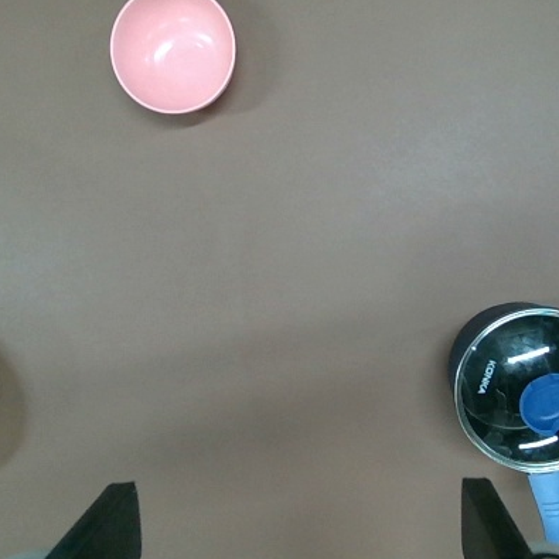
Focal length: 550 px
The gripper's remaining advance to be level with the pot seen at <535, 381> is 366 mm.
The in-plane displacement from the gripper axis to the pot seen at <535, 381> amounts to 209 mm to the right and 72 mm down.
